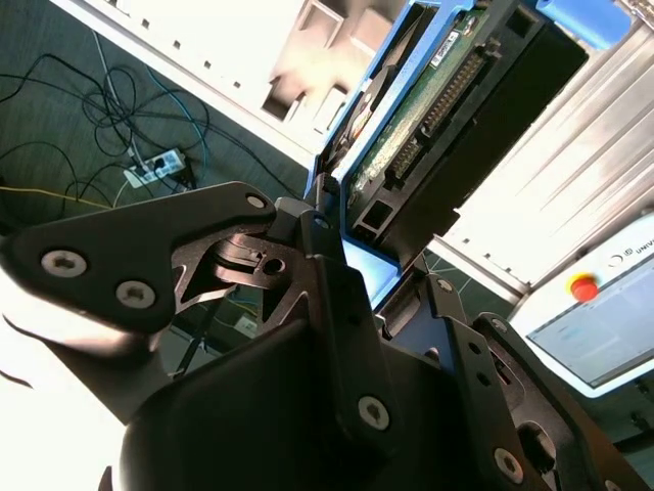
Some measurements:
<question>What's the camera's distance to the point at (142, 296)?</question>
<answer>Maybe 0.07 m.</answer>
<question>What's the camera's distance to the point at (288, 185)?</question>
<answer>Maybe 1.46 m.</answer>
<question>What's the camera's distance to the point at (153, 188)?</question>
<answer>Maybe 1.50 m.</answer>
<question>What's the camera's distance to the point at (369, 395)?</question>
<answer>Maybe 0.07 m.</answer>
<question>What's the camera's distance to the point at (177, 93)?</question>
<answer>Maybe 1.33 m.</answer>
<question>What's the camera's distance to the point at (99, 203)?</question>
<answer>Maybe 1.56 m.</answer>
